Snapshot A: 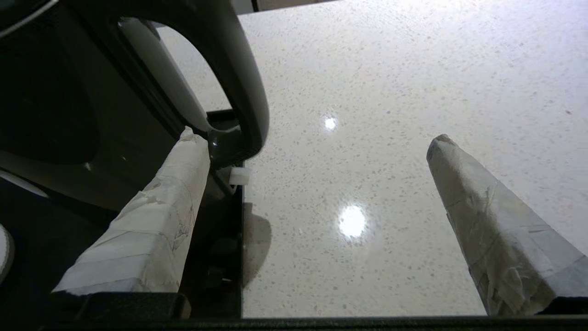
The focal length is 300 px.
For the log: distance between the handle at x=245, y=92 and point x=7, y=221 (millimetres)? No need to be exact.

350 mm

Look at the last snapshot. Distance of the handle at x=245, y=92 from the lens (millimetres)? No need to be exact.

161 mm

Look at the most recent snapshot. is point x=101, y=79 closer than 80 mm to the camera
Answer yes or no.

no

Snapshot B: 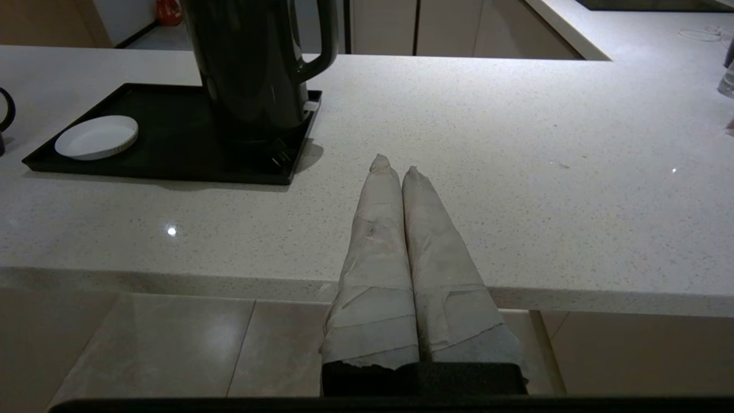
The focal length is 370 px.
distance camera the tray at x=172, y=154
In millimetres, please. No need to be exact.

472 mm

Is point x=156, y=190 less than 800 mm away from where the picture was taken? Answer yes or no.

yes

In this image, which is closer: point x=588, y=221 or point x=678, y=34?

point x=588, y=221

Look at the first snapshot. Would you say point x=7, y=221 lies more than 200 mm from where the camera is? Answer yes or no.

yes

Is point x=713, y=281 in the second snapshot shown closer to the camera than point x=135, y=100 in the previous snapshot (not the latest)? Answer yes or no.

no

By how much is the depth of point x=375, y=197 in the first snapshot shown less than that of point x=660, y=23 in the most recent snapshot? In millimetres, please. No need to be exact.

623 mm

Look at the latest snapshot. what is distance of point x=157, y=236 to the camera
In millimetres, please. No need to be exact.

374 mm

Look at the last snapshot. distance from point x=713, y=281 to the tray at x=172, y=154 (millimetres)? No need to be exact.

625 mm

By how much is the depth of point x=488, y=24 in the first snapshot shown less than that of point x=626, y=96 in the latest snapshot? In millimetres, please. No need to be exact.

229 mm

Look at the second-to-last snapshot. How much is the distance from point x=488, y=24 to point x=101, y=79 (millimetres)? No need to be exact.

477 mm

